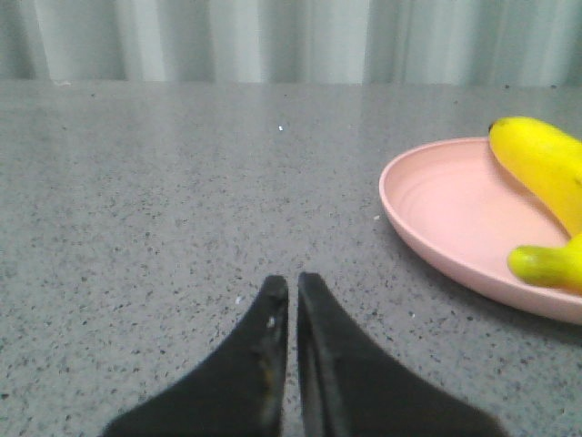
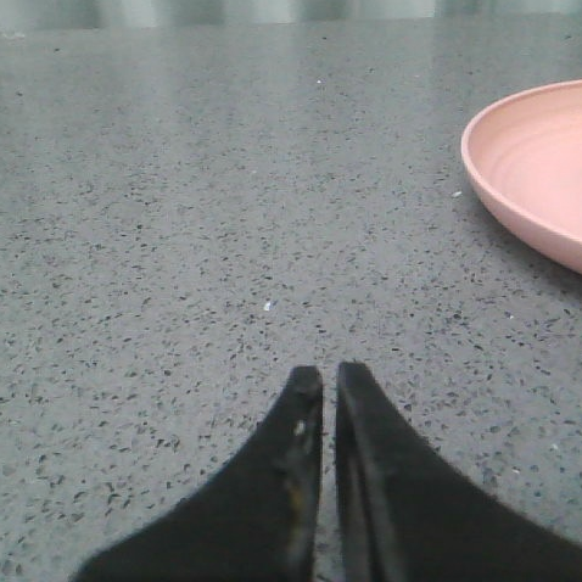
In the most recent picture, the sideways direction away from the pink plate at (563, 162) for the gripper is left.
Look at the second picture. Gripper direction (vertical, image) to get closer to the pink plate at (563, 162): up.
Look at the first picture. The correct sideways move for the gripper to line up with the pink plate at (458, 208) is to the right.
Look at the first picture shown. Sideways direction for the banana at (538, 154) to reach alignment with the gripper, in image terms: left.
